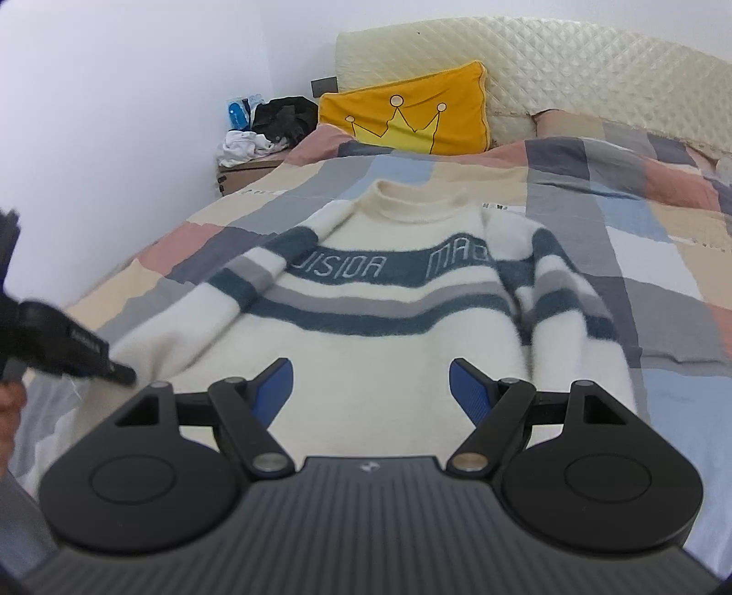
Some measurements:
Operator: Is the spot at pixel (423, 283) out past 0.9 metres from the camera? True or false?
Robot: False
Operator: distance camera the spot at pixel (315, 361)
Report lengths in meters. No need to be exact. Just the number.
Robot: 0.31
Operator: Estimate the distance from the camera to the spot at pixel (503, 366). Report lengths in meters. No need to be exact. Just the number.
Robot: 0.23
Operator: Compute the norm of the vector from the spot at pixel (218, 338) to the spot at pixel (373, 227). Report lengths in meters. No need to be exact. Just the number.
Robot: 0.32
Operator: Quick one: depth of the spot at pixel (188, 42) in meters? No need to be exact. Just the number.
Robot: 1.03
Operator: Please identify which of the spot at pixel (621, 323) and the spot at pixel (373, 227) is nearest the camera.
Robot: spot at pixel (621, 323)
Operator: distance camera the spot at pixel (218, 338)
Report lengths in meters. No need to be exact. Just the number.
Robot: 0.34
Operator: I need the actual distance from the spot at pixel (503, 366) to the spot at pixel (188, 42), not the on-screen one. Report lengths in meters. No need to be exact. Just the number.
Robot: 1.63
